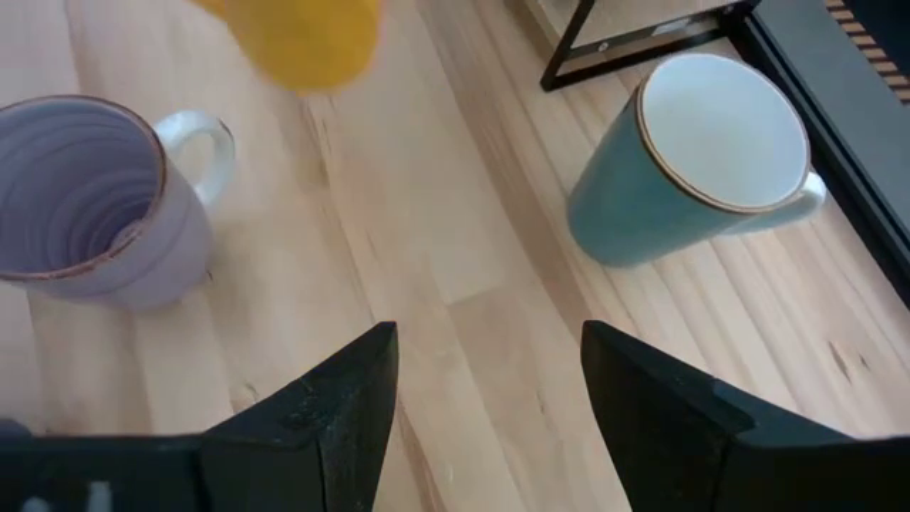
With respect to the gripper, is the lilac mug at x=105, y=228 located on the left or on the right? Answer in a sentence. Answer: The side of the gripper that the lilac mug at x=105, y=228 is on is the left.
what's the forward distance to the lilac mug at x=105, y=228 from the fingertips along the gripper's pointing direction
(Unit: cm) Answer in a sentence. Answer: To be level with the lilac mug at x=105, y=228, the gripper must still advance 15.9 cm.
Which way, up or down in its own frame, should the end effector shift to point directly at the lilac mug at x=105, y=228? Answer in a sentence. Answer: In the end effector's frame, the vertical direction toward the lilac mug at x=105, y=228 is down.
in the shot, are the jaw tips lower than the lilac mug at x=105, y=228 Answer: Yes.
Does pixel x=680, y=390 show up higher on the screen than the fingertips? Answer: No.
